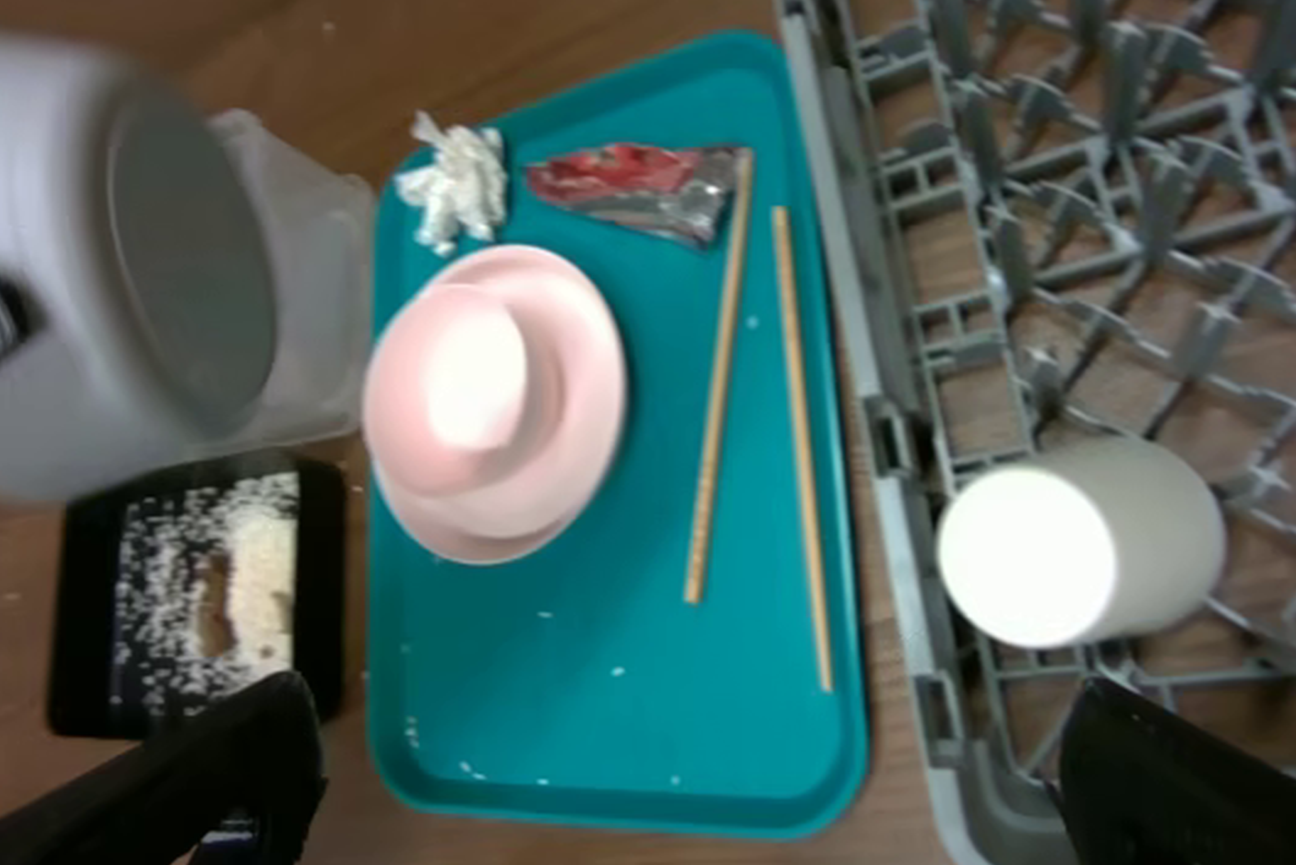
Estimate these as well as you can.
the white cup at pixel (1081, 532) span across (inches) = 2
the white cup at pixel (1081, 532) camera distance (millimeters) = 231
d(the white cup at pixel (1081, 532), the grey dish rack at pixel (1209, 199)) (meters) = 0.19
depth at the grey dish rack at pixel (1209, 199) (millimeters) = 326
